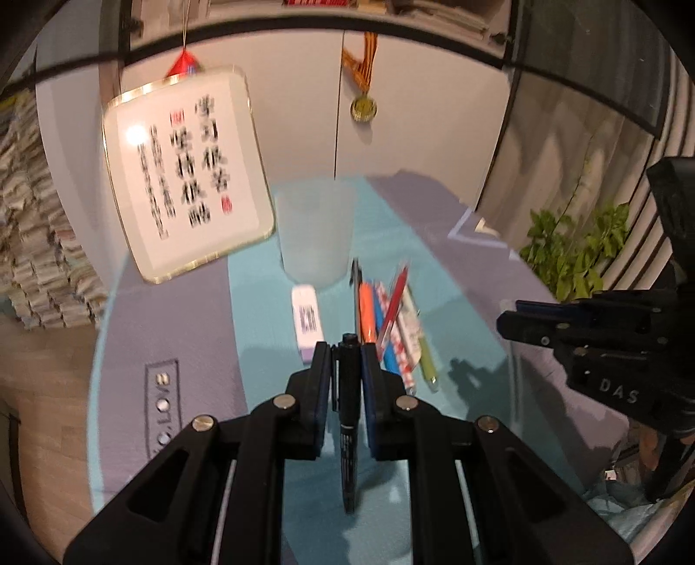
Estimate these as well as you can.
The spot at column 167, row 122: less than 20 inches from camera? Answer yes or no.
Yes.
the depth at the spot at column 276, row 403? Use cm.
It's roughly 7.5 centimetres from the lens.
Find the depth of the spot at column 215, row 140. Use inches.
10.2 inches, roughly.
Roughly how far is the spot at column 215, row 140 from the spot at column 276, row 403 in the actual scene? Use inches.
roughly 12.3 inches
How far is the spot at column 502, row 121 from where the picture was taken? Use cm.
Roughly 64.0 centimetres.
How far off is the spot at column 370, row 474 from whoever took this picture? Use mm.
160 millimetres or so.
